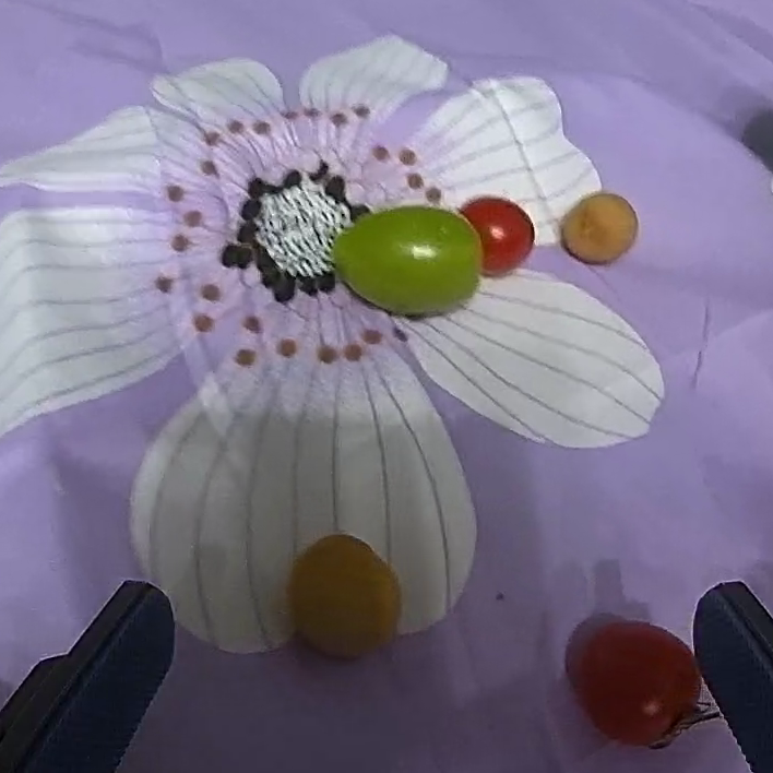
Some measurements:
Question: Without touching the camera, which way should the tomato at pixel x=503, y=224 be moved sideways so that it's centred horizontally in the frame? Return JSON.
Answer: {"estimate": "left"}

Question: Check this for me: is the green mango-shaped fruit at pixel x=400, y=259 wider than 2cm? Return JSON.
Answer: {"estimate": true}

